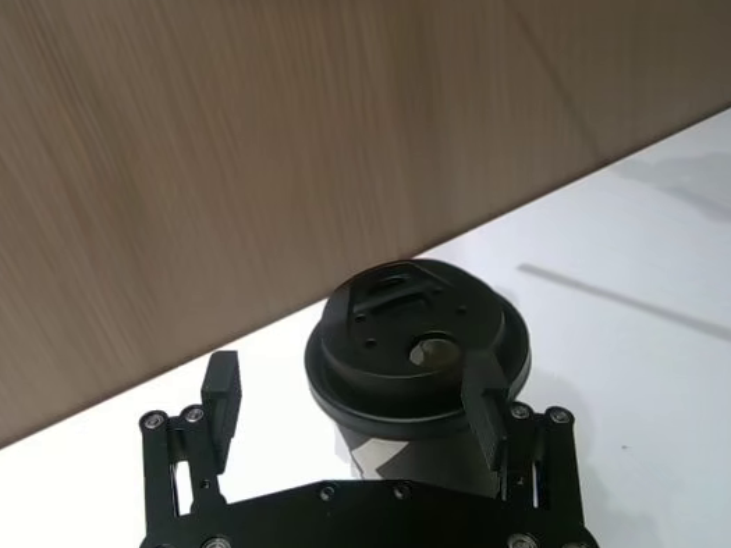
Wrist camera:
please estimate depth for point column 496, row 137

45.0 cm, roughly.

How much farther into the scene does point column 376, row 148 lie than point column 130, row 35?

10.9 cm farther.

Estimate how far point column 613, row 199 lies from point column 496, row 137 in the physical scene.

Straight line: 11.2 cm.

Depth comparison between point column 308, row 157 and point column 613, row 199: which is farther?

The farther one is point column 613, row 199.

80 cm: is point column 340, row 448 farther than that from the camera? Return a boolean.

False

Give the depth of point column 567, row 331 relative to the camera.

34.0 cm or so.

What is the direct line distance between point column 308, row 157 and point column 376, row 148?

5.5 cm

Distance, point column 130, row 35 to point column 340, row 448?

Estimated: 25.6 cm.

